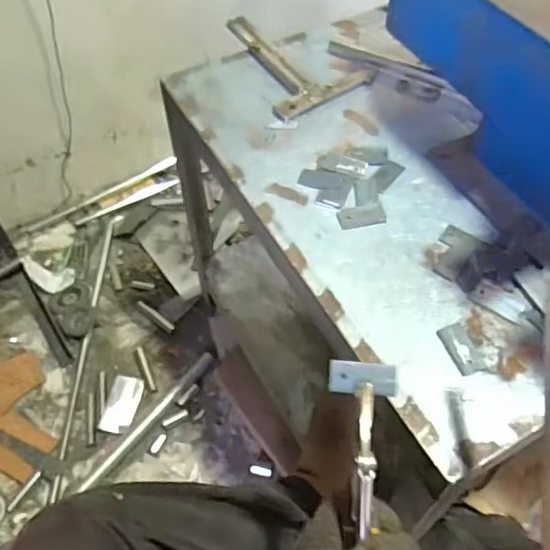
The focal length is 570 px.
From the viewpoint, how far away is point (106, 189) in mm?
1333

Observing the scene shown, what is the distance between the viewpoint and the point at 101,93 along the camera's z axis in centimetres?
113.9

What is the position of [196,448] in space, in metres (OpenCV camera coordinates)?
(-0.136, 0.302, 0.993)

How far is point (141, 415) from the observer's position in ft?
3.340

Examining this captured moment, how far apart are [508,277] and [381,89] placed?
0.305 metres

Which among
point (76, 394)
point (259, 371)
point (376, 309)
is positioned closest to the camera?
point (376, 309)

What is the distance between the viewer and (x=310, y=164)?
25.58 inches

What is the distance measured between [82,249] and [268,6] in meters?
0.634

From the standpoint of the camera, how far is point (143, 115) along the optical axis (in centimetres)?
123.2

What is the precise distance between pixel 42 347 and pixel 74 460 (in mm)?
234

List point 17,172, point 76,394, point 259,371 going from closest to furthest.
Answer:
point 259,371, point 76,394, point 17,172

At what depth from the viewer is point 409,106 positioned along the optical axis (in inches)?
27.72

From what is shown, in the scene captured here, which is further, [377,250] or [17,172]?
[17,172]

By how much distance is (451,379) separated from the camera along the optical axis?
0.496 metres

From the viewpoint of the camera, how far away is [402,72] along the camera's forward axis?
2.471 ft

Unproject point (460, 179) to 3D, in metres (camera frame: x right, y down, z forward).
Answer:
(0.205, -0.106, 0.632)

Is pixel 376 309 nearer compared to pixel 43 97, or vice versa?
pixel 376 309

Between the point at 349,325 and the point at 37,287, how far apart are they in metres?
0.839

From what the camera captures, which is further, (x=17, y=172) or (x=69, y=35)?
(x=17, y=172)

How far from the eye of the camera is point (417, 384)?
493 millimetres

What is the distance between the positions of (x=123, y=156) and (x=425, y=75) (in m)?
0.767

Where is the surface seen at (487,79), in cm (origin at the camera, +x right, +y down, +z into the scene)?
(20.8, -19.2, 55.9)

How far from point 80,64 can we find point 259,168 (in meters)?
0.613
